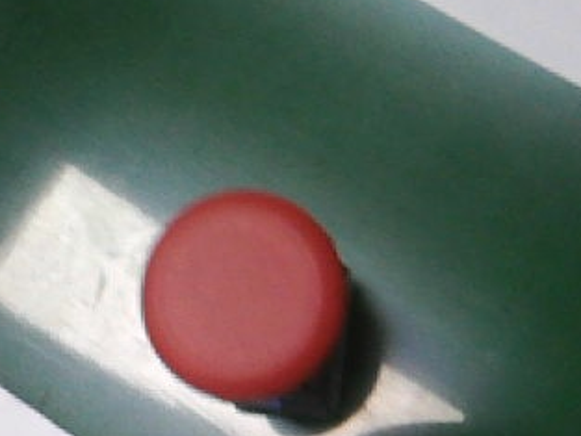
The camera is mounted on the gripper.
* **the red button span across:** 4 cm.
